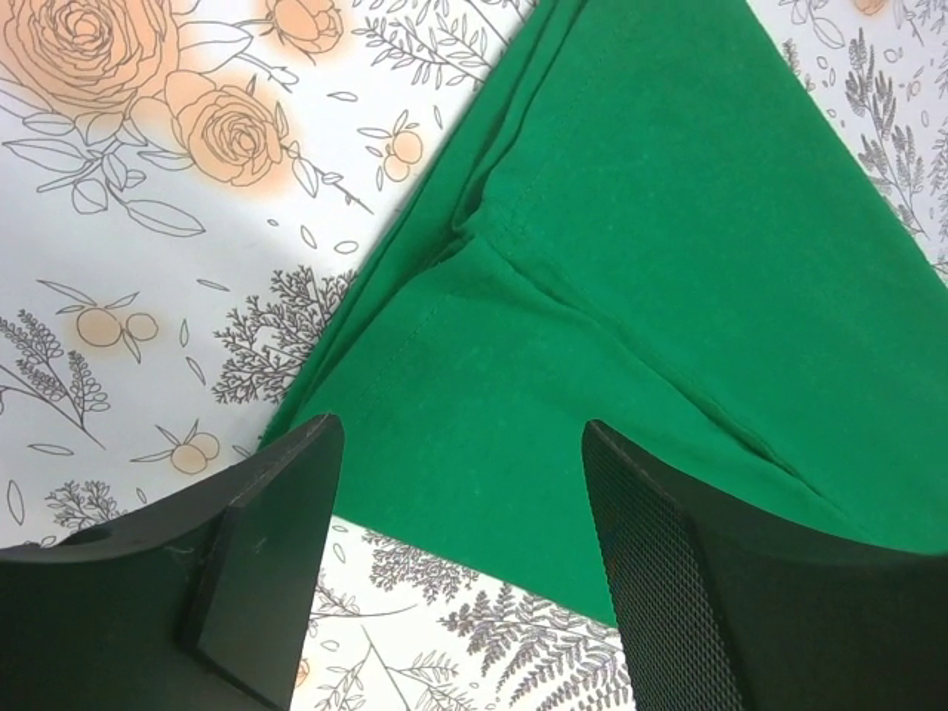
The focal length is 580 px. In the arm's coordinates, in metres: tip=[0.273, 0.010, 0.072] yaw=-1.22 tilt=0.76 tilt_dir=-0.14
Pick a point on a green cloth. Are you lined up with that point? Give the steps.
Green cloth: at (643, 245)
Spot straight below the gripper: (395, 381)
Gap right in the image ≈ 0.099 m
Gap up in the image ≈ 0.045 m
Image right, in the arm's axes = (cos(yaw), sin(yaw)) = (cos(-1.22), sin(-1.22)) = (0.344, -0.939)
Image up, in the arm's axes = (-sin(yaw), cos(yaw)) = (0.939, 0.344)
Move = gap right * image right + gap up * image up = 0.099 * (0.344, -0.939) + 0.045 * (0.939, 0.344) = (0.076, -0.077) m
New position = tip + move = (0.273, 0.010) + (0.076, -0.077) = (0.349, -0.067) m
Length of the move = sqrt(0.076^2 + (-0.077)^2) = 0.108 m
Lined up (within 0.02 m)? 0.108 >= 0.02, so no
